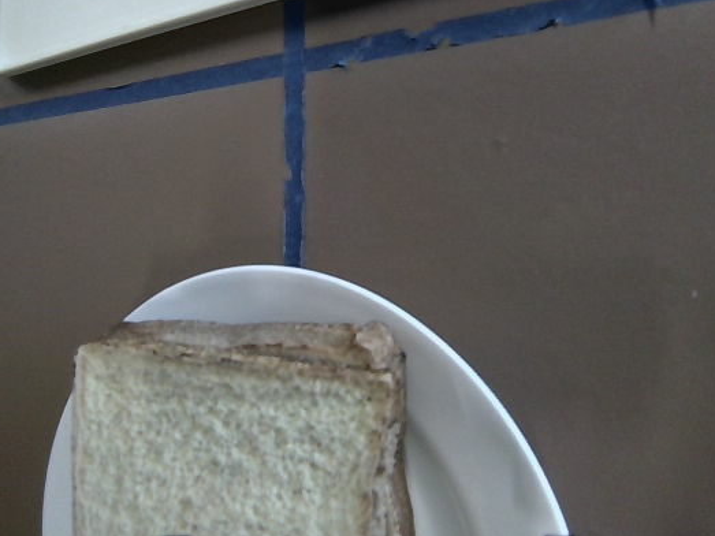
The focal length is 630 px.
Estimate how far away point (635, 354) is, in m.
0.19
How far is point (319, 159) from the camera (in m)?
0.25
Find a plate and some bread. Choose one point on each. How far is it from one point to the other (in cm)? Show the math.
Plate: at (475, 473), depth ≈ 18.6 cm
Bread: at (259, 431), depth ≈ 18.1 cm
Difference across the image ≈ 6.5 cm
Depth difference = 18.6 - 18.1 = 0.5 cm
Distance = sqrt(difference across the image^2 + depth difference^2) = sqrt(6.5^2 + 0.5^2) = 6.5 cm
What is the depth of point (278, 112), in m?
0.26
